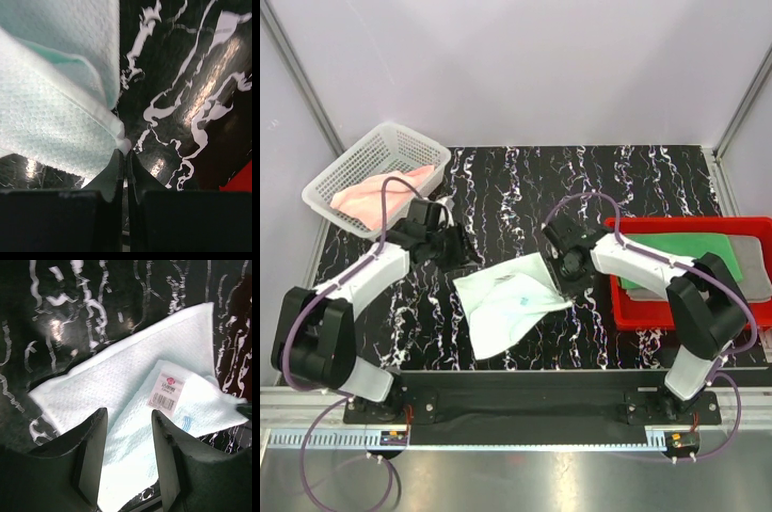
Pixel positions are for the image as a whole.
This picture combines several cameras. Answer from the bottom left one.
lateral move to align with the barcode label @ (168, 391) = Right 1.7 inches
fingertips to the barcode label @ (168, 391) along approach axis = 2.8 inches
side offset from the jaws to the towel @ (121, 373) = Left 0.4 inches
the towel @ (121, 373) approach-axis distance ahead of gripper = 3.0 inches
